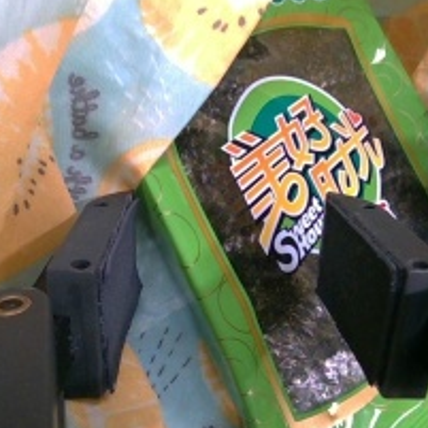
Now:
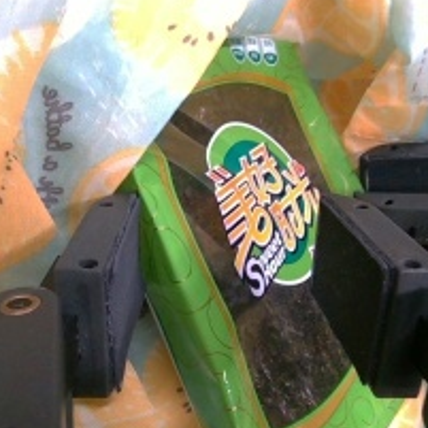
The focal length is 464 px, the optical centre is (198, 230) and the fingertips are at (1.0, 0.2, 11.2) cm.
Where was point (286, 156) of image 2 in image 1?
[337, 106]
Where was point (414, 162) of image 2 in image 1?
out of view
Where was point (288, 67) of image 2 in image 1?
out of view
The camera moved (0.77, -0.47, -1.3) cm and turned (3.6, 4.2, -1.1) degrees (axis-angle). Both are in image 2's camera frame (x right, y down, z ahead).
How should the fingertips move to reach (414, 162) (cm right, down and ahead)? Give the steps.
In image 1: out of view, so can't triangulate
Depth by eye ≈ 15.7 cm
Right of the camera = (x - centre x) · depth / focal length = (414 - 198) · 15.7 / 464 = 7.3 cm
Down from the camera = (y - centre y) · depth / focal length = (162 - 230) · 15.7 / 464 = -2.3 cm
Offset = (right, down, depth) - fingertips = (7.3, -2.3, 15.7) - (1.0, 0.2, 11.2) = (6.3, -2.5, 4.5) cm
Between the fingers? no
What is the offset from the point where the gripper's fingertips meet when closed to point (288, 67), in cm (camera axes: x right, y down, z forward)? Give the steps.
In image 1: out of view, so can't triangulate
Depth by eye ≈ 16.5 cm
Right of the camera = (x - centre x) · depth / focal length = (288 - 198) · 16.5 / 464 = 3.2 cm
Down from the camera = (y - centre y) · depth / focal length = (67 - 230) · 16.5 / 464 = -5.8 cm
Offset = (right, down, depth) - fingertips = (3.2, -5.8, 16.5) - (1.0, 0.2, 11.2) = (2.2, -6.0, 5.3) cm
Between the fingers? no
